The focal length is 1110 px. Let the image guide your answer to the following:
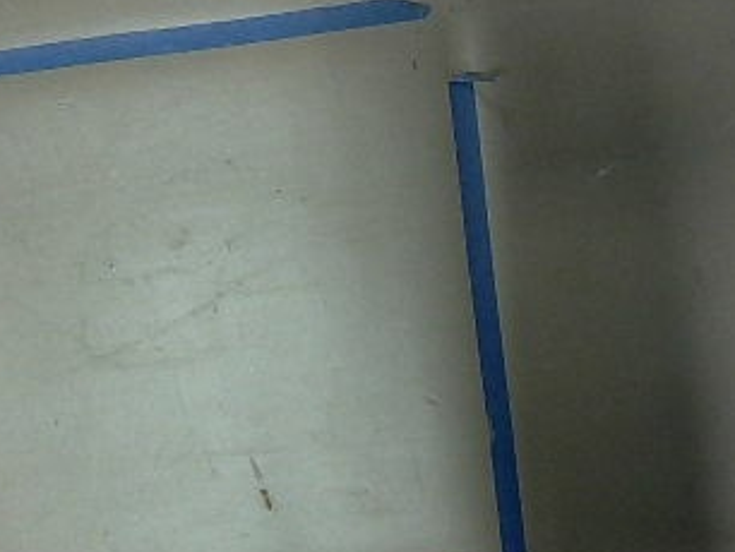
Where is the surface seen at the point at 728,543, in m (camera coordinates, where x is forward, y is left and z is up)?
(0.468, -0.153, -0.113)

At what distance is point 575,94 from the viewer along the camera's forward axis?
438 millimetres

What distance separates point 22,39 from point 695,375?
30.4cm

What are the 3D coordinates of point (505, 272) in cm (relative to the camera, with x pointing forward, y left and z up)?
(45.2, -5.6, 0.1)

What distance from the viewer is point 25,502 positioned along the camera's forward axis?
47.9 cm

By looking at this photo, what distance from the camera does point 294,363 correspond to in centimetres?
46.3

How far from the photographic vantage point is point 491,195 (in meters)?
0.447

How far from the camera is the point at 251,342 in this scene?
1.517 ft

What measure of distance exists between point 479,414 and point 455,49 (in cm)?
15.0

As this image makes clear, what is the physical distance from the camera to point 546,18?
434mm

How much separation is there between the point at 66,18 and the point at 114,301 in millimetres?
115

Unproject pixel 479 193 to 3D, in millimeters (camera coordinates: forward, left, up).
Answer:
(447, -45, 33)

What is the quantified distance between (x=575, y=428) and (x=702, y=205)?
10.6 centimetres

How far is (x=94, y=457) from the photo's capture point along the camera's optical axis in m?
0.474

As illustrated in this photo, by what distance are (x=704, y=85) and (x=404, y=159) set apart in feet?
0.401

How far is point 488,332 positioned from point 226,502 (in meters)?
0.133

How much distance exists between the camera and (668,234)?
0.446 meters

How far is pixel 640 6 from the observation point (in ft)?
1.415
